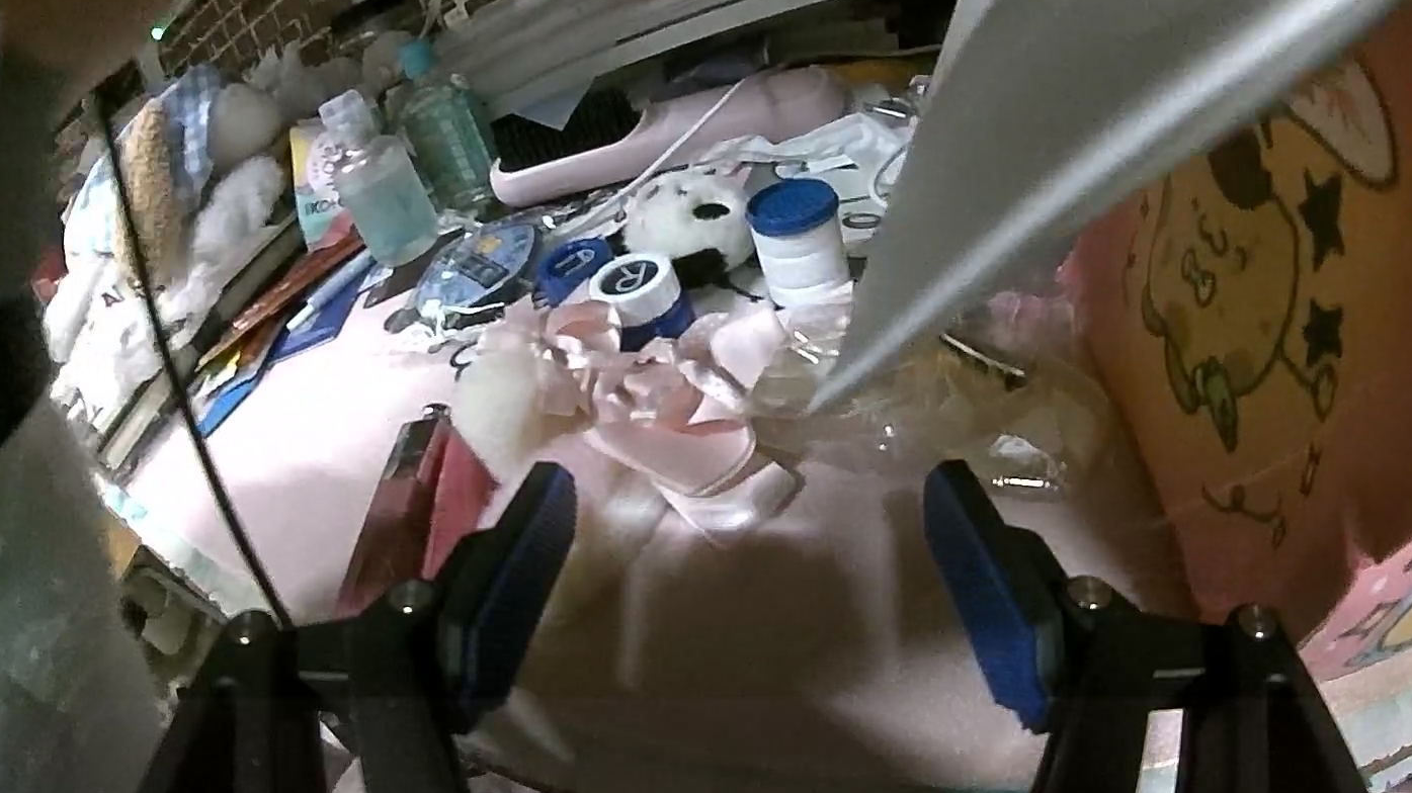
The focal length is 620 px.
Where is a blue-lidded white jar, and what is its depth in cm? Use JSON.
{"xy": [795, 227], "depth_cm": 18.8}
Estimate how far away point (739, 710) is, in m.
0.110
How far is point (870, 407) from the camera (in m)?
0.154
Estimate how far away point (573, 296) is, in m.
0.206
